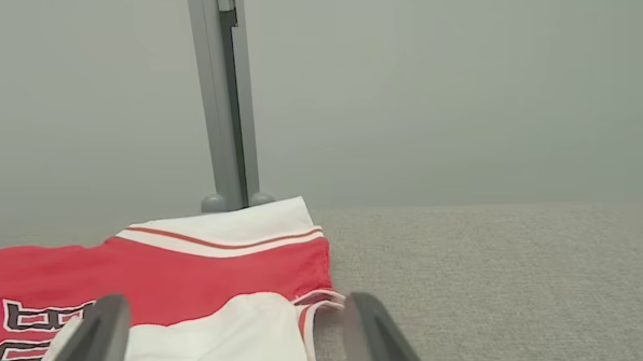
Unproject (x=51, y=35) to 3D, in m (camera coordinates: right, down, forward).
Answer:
(-0.358, -0.196, 0.690)

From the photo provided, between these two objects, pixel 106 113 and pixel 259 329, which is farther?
pixel 106 113

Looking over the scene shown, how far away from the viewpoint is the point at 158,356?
245mm

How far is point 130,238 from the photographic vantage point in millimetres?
352

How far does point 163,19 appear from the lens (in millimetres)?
688

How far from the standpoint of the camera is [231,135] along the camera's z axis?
75.5 cm

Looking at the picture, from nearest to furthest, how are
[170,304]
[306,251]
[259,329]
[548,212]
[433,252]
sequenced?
[259,329] → [170,304] → [306,251] → [433,252] → [548,212]

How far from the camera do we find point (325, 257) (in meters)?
0.333

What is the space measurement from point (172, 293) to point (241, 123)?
475 millimetres

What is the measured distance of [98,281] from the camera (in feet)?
1.031

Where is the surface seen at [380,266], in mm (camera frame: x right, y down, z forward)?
(37, 56, 351)

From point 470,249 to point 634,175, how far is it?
0.491m

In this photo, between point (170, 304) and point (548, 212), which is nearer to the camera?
point (170, 304)

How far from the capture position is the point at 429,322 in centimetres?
29.3

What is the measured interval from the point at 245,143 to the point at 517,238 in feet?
1.475

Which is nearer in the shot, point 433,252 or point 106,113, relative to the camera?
point 433,252

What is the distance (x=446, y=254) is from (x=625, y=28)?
0.469 m

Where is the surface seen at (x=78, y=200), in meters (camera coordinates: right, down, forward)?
(-0.375, 0.028, 0.780)

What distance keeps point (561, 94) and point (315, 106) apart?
0.295 m

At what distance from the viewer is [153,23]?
690 mm

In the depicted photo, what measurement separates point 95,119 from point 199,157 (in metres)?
0.157

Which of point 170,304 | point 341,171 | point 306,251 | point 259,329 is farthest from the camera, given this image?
point 341,171

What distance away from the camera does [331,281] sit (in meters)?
0.320
